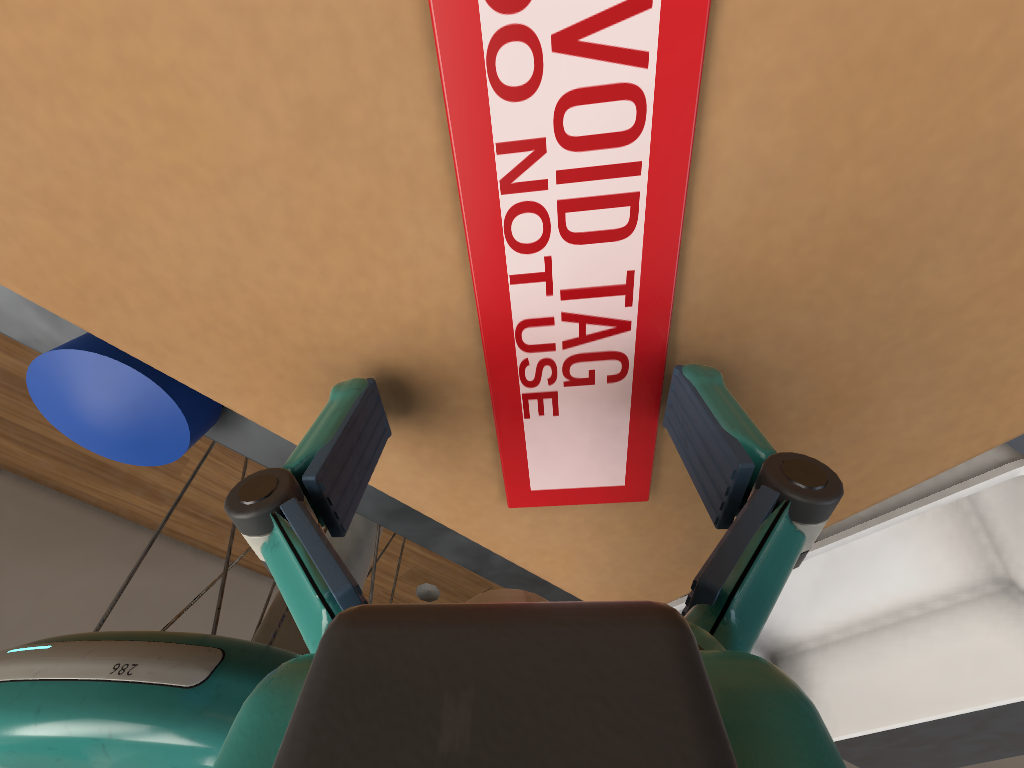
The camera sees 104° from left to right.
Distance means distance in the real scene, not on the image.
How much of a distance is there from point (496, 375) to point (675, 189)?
7.5 centimetres

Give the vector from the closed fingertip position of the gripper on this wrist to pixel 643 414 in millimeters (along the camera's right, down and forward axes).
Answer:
(43, 6, 7)

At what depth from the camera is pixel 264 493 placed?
90mm

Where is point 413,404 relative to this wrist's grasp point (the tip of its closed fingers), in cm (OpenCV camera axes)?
(-4.0, 0.2, 1.2)

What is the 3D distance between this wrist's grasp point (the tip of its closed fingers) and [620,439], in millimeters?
42

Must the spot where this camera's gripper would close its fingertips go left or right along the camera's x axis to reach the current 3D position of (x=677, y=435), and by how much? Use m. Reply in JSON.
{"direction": "right", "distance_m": 0.049}

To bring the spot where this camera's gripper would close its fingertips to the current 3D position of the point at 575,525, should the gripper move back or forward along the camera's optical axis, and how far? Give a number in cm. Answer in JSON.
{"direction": "forward", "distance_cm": 4.7}

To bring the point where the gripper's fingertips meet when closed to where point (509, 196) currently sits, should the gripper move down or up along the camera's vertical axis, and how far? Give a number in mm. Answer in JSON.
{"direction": "up", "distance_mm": 55}

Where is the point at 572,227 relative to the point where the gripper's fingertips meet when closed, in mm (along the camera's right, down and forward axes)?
(13, -48, -27)

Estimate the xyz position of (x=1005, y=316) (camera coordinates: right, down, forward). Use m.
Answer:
(0.154, -0.021, 0.125)

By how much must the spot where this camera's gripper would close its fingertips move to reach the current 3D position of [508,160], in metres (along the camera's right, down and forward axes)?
(-0.005, -0.062, -0.035)

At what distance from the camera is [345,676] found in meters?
0.030

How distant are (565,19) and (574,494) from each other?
0.490 ft

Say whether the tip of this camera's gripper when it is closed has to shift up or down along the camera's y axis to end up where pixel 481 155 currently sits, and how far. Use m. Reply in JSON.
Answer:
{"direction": "up", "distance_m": 0.063}

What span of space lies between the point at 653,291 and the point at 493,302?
48mm

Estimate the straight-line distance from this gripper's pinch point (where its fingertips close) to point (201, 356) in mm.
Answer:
113

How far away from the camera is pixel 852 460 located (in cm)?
15.8

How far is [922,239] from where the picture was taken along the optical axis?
0.370 ft

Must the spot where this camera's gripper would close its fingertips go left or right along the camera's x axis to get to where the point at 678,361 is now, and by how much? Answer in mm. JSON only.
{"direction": "right", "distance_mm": 53}

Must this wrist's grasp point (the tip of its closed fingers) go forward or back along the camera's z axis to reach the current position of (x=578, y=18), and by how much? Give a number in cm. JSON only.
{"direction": "back", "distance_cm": 5.0}
